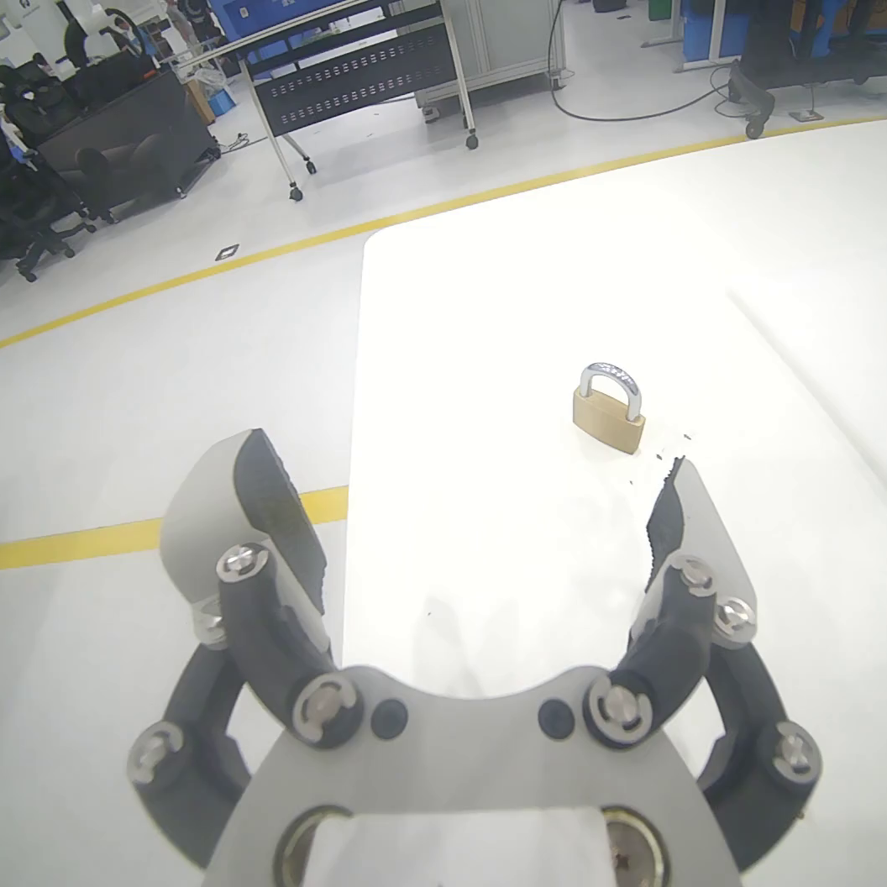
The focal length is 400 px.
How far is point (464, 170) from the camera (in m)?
2.07
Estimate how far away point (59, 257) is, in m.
2.74
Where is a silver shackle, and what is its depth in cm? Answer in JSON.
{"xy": [610, 370], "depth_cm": 21.0}
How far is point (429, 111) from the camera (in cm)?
259.6
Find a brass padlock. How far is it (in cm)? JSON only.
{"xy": [617, 423], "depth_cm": 23.5}
